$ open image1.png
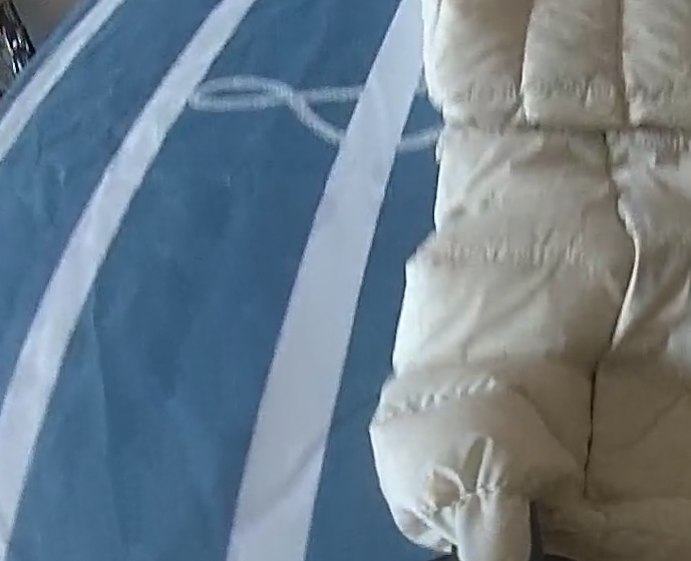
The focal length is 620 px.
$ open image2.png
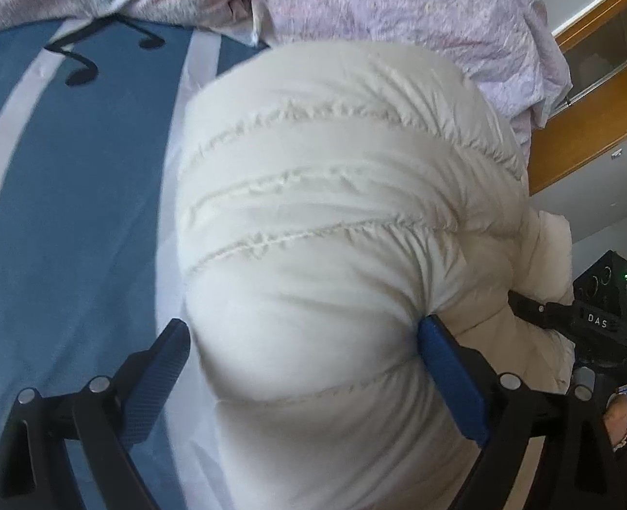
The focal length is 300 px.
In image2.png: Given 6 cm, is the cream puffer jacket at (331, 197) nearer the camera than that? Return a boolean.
False
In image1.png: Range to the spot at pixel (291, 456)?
22.1 cm
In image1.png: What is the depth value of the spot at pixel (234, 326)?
25.6 cm
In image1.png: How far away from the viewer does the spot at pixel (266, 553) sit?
20.3 cm
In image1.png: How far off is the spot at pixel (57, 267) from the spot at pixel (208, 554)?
16.9 cm
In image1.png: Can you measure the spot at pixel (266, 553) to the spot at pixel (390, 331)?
9.7 cm
